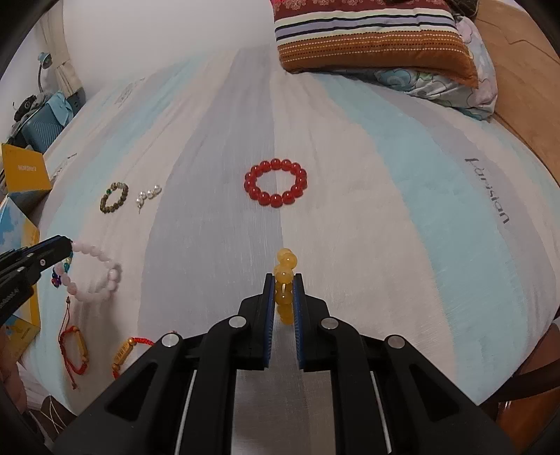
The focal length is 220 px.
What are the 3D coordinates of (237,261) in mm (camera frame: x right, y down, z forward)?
(-45, 31, 193)

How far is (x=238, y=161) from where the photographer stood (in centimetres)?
27.7

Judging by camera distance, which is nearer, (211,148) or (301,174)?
(301,174)

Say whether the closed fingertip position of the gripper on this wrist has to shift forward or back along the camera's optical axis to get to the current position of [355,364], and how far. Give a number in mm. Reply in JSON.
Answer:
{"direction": "back", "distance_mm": 77}

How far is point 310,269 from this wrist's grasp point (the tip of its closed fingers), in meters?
0.061

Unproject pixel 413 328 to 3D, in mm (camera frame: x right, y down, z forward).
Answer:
(111, 87, 149)

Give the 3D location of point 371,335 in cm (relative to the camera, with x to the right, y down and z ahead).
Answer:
(7.0, 8.8, 15.1)

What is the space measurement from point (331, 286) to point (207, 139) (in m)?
0.301

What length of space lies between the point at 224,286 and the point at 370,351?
5.68 inches

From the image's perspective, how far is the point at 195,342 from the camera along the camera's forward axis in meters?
0.068

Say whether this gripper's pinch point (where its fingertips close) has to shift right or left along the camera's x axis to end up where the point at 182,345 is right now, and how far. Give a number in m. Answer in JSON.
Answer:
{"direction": "left", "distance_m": 0.037}

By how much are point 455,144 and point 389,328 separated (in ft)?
1.252

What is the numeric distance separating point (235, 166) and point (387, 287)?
230 millimetres

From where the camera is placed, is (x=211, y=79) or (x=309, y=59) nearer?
(x=309, y=59)

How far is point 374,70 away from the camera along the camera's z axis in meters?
0.521

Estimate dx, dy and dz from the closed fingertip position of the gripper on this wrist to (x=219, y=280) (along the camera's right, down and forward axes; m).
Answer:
(-0.060, 0.010, 0.054)

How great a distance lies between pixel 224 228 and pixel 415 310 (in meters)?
0.201

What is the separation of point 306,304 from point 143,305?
6.73 inches

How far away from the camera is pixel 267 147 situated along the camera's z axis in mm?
295

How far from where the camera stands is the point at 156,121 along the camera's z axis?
0.412m

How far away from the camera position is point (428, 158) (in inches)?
10.76

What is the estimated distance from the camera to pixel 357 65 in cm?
51.3

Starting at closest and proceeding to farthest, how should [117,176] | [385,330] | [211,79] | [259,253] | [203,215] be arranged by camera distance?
[385,330] < [259,253] < [203,215] < [117,176] < [211,79]

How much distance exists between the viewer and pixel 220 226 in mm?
216

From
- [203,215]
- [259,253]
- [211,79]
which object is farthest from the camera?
[211,79]

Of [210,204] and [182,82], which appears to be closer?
[210,204]

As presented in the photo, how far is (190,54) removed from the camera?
2.482 feet
